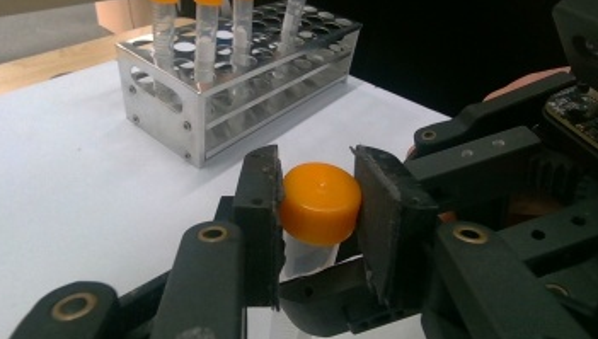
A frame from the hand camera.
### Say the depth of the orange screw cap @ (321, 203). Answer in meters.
The camera is 0.096 m from the orange screw cap @ (321, 203).

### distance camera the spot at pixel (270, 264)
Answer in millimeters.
Roughly 80 mm from the viewpoint.

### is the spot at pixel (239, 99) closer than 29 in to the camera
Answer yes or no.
Yes.

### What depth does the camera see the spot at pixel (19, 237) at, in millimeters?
Around 230 mm.

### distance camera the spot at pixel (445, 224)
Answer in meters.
0.075 m, roughly.

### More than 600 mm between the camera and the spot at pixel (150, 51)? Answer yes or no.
No.

